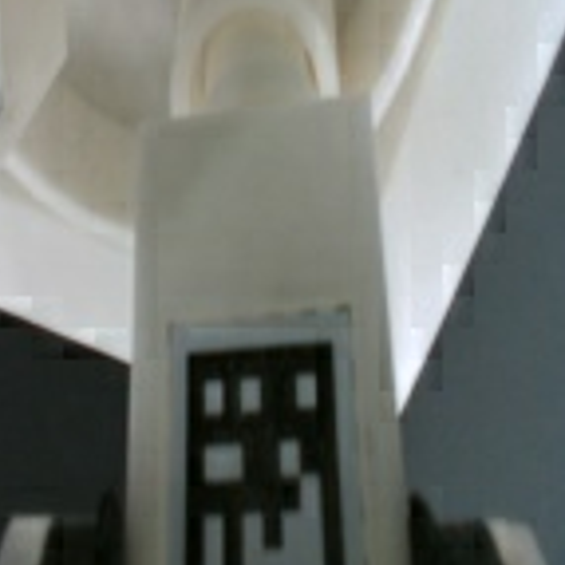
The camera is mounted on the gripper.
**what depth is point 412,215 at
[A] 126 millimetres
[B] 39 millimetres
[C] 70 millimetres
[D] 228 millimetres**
[A]

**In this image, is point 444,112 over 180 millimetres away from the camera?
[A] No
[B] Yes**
[A]

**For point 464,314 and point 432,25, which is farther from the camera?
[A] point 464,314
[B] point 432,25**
[A]

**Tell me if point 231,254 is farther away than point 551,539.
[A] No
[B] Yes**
[A]

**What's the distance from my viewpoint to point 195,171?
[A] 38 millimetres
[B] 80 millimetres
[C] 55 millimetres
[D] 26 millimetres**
[B]

